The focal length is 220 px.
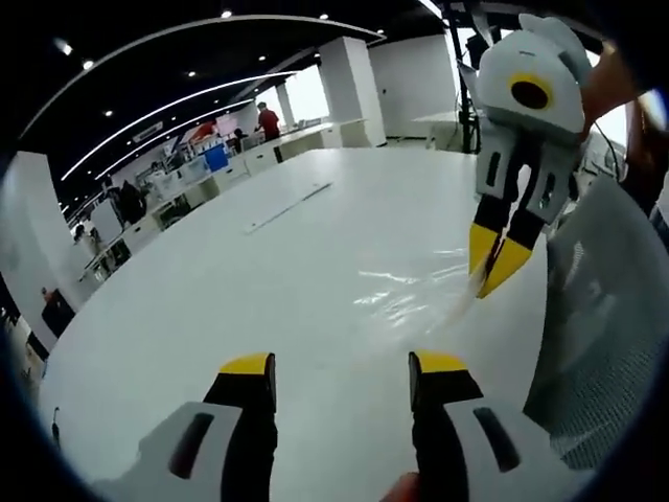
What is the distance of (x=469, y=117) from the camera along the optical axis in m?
0.685

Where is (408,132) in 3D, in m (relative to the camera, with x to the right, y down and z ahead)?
(1.538, -2.671, 4.303)

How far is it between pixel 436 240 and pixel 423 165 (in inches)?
16.17

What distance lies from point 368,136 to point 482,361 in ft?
14.687

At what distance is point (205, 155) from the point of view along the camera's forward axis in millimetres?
1920

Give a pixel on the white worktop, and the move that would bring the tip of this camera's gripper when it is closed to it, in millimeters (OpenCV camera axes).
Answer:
(209, 304), offset (-220, 41, 199)

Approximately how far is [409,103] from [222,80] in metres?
4.539

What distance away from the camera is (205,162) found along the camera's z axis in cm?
197.0

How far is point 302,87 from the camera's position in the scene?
4.539m

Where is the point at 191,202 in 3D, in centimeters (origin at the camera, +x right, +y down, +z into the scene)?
(-286.9, -94.5, 352.5)

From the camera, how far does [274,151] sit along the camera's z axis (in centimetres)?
244.7

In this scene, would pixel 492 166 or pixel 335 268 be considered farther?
pixel 335 268

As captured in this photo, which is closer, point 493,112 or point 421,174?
point 493,112

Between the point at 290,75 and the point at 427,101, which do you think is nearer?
the point at 427,101

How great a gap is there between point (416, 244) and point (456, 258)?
71 mm

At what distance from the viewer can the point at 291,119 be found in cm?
542.4

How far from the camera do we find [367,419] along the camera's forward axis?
15.6 centimetres

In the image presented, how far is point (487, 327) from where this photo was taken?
0.195 meters
